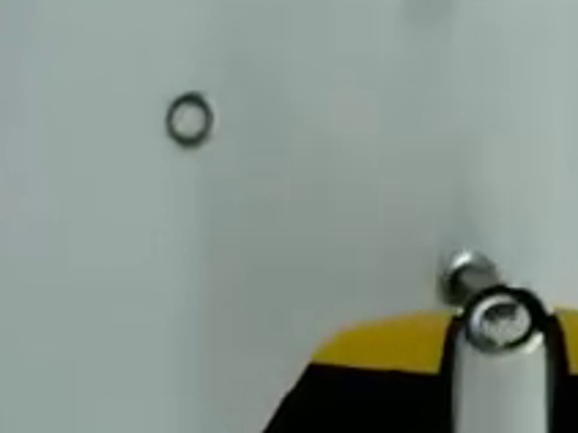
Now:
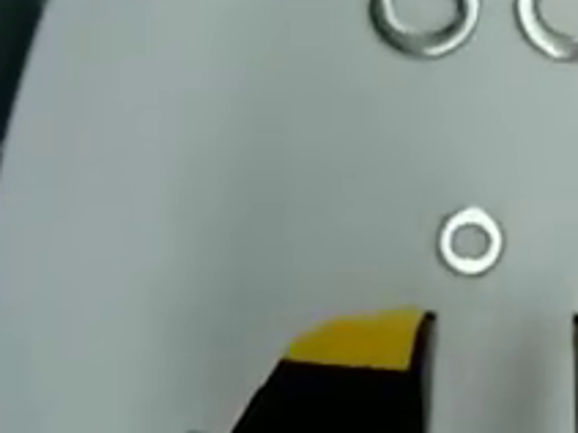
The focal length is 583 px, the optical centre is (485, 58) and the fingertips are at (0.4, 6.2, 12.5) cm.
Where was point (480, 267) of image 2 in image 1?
[200, 142]
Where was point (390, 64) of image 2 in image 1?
out of view
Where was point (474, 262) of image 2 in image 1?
[195, 138]
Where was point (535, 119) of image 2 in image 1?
[250, 14]
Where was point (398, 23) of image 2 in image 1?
out of view
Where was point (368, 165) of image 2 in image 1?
[121, 65]
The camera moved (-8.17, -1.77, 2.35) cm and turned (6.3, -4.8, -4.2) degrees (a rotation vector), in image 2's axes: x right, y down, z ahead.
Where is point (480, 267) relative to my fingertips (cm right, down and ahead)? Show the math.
In image 1: (200, 142)
Lens distortion: too large to triangulate
Depth ≈ 15.8 cm
Right of the camera ≈ -0.1 cm
Down from the camera ≈ 5.9 cm
Offset = (right, down, depth) − fingertips = (-0.1, 5.9, 15.8) − (0.4, 6.2, 12.5) = (-0.5, -0.3, 3.3) cm
Between the fingers? no
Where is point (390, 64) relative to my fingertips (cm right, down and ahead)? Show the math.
In image 1: out of view, so can't triangulate
Depth ≈ 17.8 cm
Right of the camera = (x − centre x) × depth / focal length = (390 − 485) × 17.8 / 583 = -2.9 cm
Down from the camera = (y − centre y) × depth / focal length = (64 − 58) × 17.8 / 583 = 0.2 cm
Offset = (right, down, depth) − fingertips = (-2.9, 0.2, 17.8) − (0.4, 6.2, 12.5) = (-3.3, -6.0, 5.3) cm
Between the fingers? no
